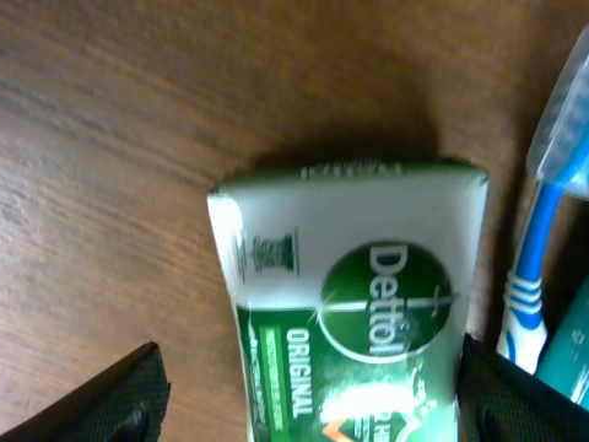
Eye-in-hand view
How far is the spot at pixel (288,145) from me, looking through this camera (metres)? That's 0.100 metres.
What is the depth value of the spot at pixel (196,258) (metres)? Close to 0.114 metres.
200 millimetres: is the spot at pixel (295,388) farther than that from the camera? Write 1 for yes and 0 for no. 0
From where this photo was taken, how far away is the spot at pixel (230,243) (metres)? Its depth is about 0.081 metres.
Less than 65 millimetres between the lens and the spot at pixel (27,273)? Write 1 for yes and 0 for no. 0
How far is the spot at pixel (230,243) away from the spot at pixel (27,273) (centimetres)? That's roughly 7.5 centimetres.
